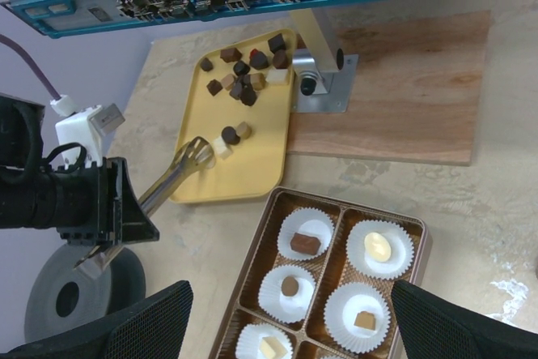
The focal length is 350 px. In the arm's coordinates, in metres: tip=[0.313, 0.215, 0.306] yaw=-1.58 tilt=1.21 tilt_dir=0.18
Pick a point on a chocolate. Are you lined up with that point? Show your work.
Chocolate: pixel (307, 243)
Spot straight below the gripper: (410, 329)
Gap right in the picture ~ -0.111 m
Gap up in the picture ~ 0.108 m
Picture right, in the arm's axes = (cos(yaw), sin(yaw)) = (cos(-1.58), sin(-1.58)) = (-0.009, -1.000)
Picture up, in the arm's axes = (-sin(yaw), cos(yaw)) = (1.000, -0.009)
Move = gap right * picture right + gap up * picture up = -0.111 * (-0.009, -1.000) + 0.108 * (1.000, -0.009) = (0.109, 0.110) m
Goal = tip + move = (0.313, 0.215) + (0.109, 0.110) = (0.422, 0.325) m
Length of the move = sqrt(0.109**2 + 0.110**2) = 0.155 m
Lined up (within 0.02 m)? 0.155 >= 0.02, so no
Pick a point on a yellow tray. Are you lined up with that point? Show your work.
Yellow tray: pixel (244, 176)
Spot straight below the gripper: (410, 329)
Gap right in the picture ~ -0.212 m
Gap up in the picture ~ 0.229 m
Picture right, in the arm's axes = (cos(yaw), sin(yaw)) = (cos(-1.58), sin(-1.58)) = (-0.009, -1.000)
Picture up, in the arm's axes = (-sin(yaw), cos(yaw)) = (1.000, -0.009)
Move = gap right * picture right + gap up * picture up = -0.212 * (-0.009, -1.000) + 0.229 * (1.000, -0.009) = (0.231, 0.210) m
Goal = tip + move = (0.313, 0.215) + (0.231, 0.210) = (0.544, 0.425) m
Length of the move = sqrt(0.231**2 + 0.210**2) = 0.312 m
Lined up (within 0.02 m)? 0.312 >= 0.02, so no
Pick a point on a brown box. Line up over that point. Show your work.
Brown box: pixel (330, 267)
Spot straight below the gripper: (410, 329)
Gap right in the picture ~ -0.077 m
Gap up in the picture ~ 0.070 m
Picture right, in the arm's axes = (cos(yaw), sin(yaw)) = (cos(-1.58), sin(-1.58)) = (-0.009, -1.000)
Picture up, in the arm's axes = (-sin(yaw), cos(yaw)) = (1.000, -0.009)
Move = gap right * picture right + gap up * picture up = -0.077 * (-0.009, -1.000) + 0.070 * (1.000, -0.009) = (0.071, 0.076) m
Goal = tip + move = (0.313, 0.215) + (0.071, 0.076) = (0.384, 0.291) m
Length of the move = sqrt(0.071**2 + 0.076**2) = 0.104 m
Lined up before moving (within 0.02 m)? 0.104 >= 0.02, so no
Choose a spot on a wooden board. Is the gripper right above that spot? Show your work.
Wooden board: pixel (408, 121)
Spot straight below the gripper: (410, 329)
Gap right in the picture ~ 0.037 m
Gap up in the picture ~ 0.254 m
Picture right, in the arm's axes = (cos(yaw), sin(yaw)) = (cos(-1.58), sin(-1.58)) = (-0.009, -1.000)
Picture up, in the arm's axes = (-sin(yaw), cos(yaw)) = (1.000, -0.009)
Move = gap right * picture right + gap up * picture up = 0.037 * (-0.009, -1.000) + 0.254 * (1.000, -0.009) = (0.254, -0.039) m
Goal = tip + move = (0.313, 0.215) + (0.254, -0.039) = (0.567, 0.176) m
Length of the move = sqrt(0.254**2 + (-0.039)**2) = 0.257 m
Lined up (within 0.02 m)? 0.257 >= 0.02, so no
